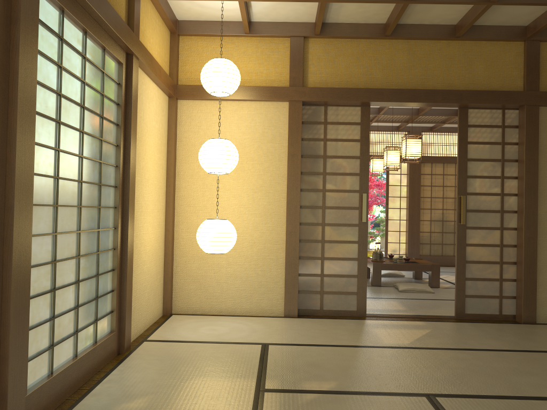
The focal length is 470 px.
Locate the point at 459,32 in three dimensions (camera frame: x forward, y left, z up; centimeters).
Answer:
(474, -186, 173)

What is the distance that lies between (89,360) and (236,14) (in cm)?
346

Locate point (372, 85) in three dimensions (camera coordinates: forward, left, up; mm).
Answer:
(4923, -1030, 1241)

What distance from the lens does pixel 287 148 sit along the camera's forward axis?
4928 millimetres

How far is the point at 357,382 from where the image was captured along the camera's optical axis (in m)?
2.99

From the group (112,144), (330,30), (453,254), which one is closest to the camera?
(112,144)

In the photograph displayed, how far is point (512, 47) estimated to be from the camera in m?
4.91

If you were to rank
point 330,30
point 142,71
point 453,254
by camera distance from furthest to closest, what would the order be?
point 453,254
point 330,30
point 142,71

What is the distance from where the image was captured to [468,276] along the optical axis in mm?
5003

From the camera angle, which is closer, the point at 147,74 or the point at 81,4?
the point at 81,4

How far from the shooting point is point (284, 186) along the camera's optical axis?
16.1ft

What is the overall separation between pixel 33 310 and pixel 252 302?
279 cm

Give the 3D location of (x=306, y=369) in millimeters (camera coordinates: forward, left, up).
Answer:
(3224, -224, -1118)

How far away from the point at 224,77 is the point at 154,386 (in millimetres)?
2556

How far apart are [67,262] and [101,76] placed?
126 cm

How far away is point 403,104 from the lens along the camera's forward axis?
195 inches

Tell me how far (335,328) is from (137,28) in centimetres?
308

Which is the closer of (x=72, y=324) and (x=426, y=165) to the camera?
(x=72, y=324)

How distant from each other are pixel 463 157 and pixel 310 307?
2.28m

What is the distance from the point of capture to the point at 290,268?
4.85 m

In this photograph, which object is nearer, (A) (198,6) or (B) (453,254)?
(A) (198,6)

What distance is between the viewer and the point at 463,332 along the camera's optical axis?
4.36 m

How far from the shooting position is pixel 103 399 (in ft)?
8.62
